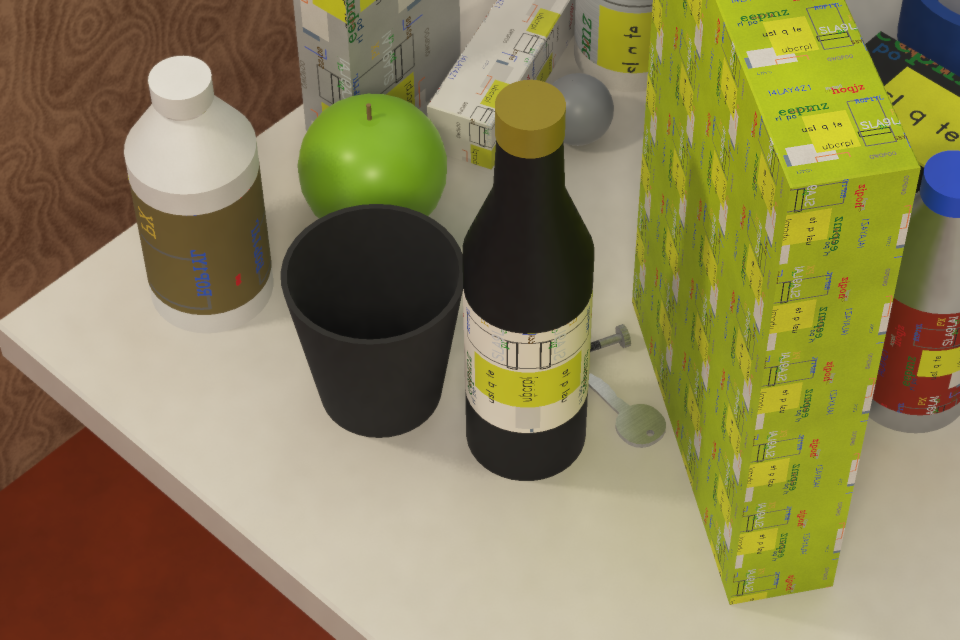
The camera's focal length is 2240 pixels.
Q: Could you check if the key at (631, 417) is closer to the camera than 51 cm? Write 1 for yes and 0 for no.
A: 0
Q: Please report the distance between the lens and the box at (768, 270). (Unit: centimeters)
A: roughly 88.3 cm
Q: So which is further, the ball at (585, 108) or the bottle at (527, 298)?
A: the ball
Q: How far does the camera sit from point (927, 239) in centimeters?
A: roughly 102.8 cm
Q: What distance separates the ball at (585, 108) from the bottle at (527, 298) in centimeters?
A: roughly 24.9 cm
